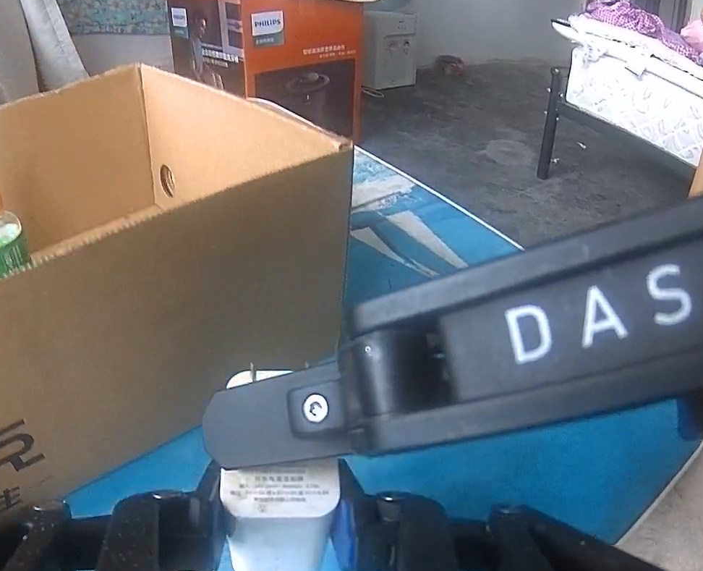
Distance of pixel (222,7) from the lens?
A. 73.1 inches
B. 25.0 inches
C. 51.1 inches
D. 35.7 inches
C. 51.1 inches
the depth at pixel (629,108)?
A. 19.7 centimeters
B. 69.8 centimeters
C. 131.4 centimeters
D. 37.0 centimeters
C. 131.4 centimeters
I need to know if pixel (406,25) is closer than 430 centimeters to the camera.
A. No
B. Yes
B. Yes
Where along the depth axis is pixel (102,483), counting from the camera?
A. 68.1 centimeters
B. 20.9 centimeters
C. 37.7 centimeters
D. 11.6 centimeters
B. 20.9 centimeters
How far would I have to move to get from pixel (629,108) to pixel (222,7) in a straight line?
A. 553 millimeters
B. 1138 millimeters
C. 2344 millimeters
B. 1138 millimeters
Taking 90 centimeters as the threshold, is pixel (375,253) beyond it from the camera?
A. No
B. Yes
A. No
